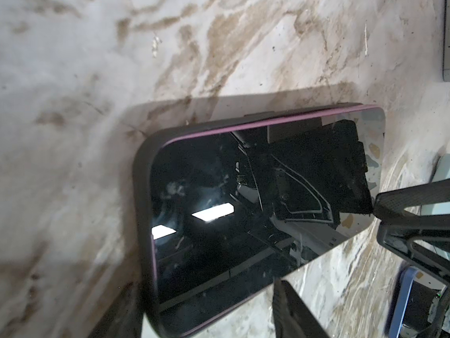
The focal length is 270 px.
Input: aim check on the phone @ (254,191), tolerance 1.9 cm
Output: no
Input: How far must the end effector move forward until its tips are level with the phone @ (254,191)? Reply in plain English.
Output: About 3.0 cm.
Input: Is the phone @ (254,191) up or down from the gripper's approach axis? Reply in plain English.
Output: It's up in the gripper's frame.
